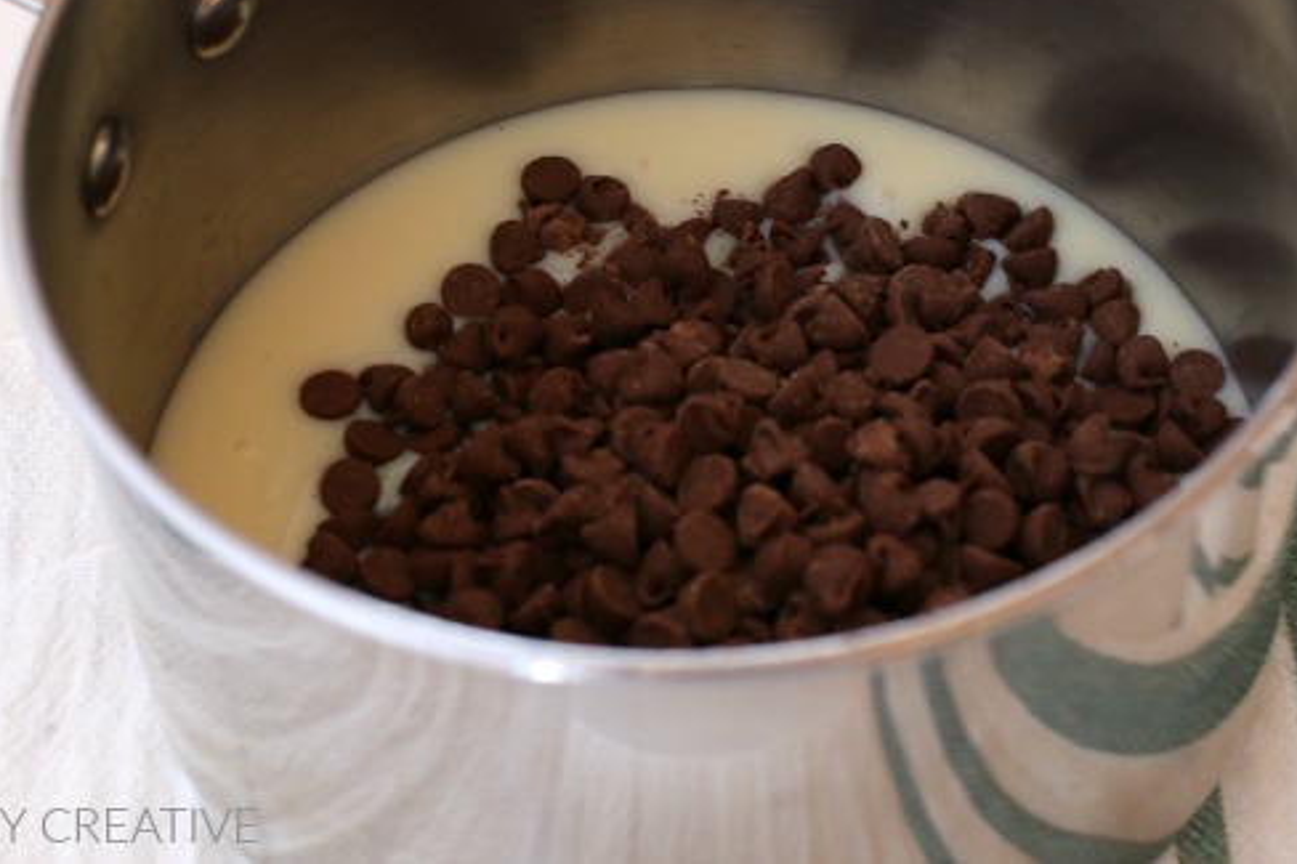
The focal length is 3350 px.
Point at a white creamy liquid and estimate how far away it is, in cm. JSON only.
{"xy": [477, 192], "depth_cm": 49.5}
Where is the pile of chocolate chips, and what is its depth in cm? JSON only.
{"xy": [748, 416], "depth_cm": 43.5}
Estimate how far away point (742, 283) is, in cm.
46.5
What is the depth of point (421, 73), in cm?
49.4
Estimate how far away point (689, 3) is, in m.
0.50
